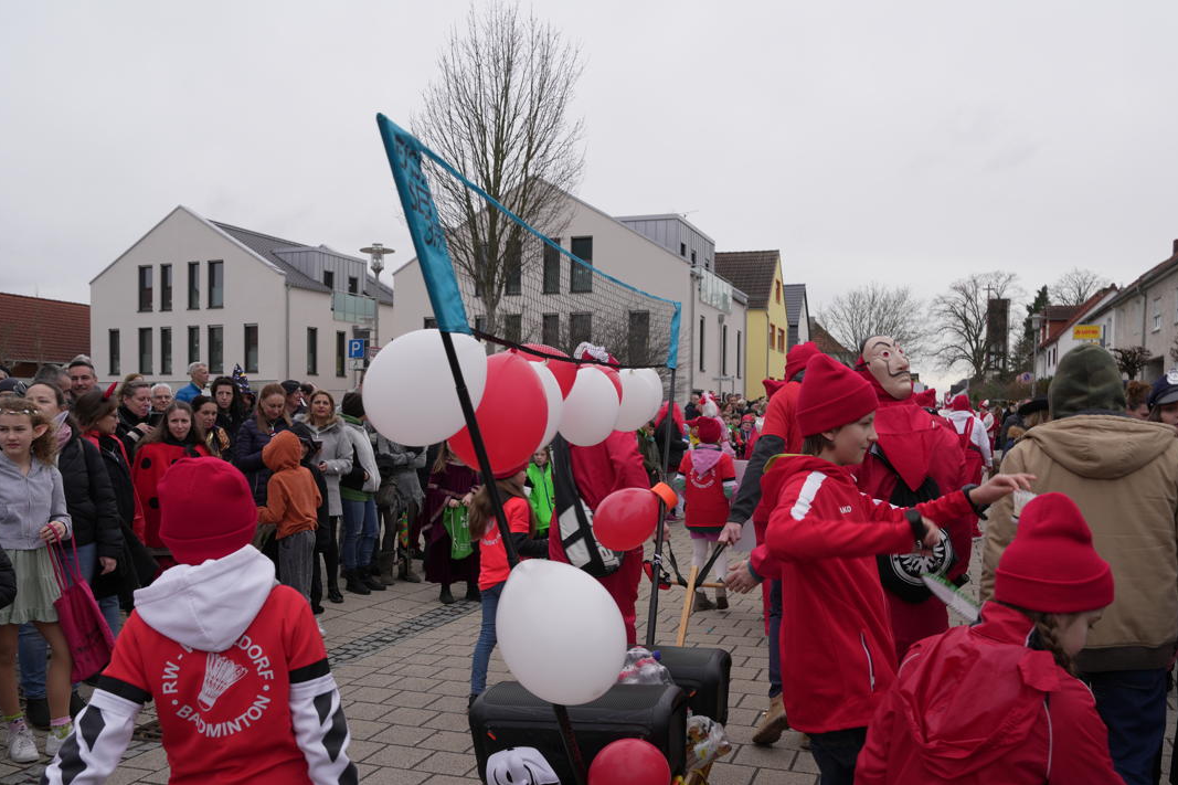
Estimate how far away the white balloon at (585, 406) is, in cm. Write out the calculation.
Edges: (590, 365), (590, 446)
Actual size ≈ 29.9 cm
Apparent size = 446 − 365 = 81 px
Focal length ≈ 940 px
Distance = focal length × actual size / apparent size = 940 × 29.9 / 81 = 347.0 cm
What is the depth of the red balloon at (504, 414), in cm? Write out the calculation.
Edges: (527, 360), (475, 469)
Actual size ≈ 34.9 cm
Apparent size = √((527 − 475)² + (469 − 360)²) = 121 px
Distance = focal length × actual size / apparent size = 940 × 34.9 / 121 = 271.1 cm
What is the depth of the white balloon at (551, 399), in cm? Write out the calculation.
Edges: (540, 361), (547, 445)
Actual size ≈ 26.4 cm
Apparent size = √((547 − 540)² + (445 − 361)²) = 84 px
Distance = focal length × actual size / apparent size = 940 × 26.4 / 84 = 295.4 cm
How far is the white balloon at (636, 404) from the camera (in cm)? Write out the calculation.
Edges: (635, 369), (635, 431)
Actual size ≈ 27.1 cm
Apparent size = 431 − 369 = 62 px
Distance = focal length × actual size / apparent size = 940 × 27.1 / 62 = 410.9 cm
